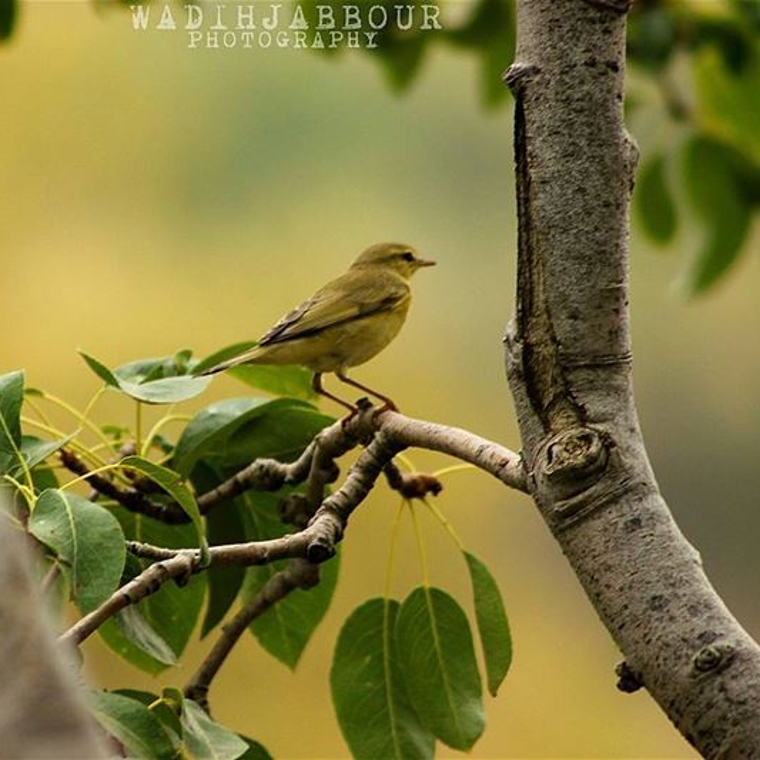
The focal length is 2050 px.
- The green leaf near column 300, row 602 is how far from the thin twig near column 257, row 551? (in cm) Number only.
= 16.7
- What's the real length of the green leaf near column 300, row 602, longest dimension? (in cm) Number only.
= 8.4
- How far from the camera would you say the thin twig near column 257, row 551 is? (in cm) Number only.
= 82.0
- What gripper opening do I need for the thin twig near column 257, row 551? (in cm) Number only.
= 0.9
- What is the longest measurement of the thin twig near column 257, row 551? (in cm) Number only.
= 15.6
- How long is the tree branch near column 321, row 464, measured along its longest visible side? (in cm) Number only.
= 19.1
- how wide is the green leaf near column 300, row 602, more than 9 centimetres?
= No
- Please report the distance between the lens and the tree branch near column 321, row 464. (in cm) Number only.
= 93.1
